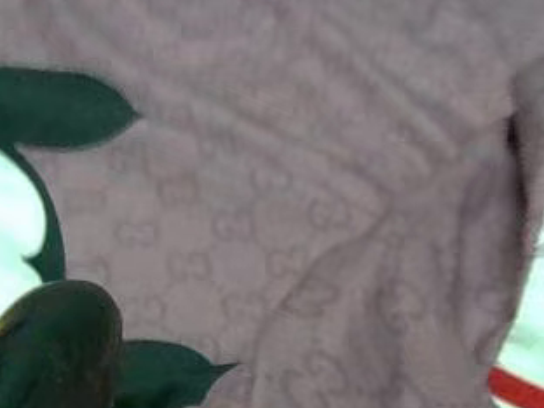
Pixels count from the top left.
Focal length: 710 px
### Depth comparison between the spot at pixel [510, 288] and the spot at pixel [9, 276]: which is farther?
the spot at pixel [9, 276]

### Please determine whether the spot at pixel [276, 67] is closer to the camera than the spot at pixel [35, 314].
no

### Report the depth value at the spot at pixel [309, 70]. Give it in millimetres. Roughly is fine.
361 millimetres

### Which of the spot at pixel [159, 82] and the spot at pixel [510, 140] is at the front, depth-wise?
the spot at pixel [510, 140]

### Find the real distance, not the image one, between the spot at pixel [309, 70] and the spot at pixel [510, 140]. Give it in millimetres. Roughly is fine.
132 millimetres

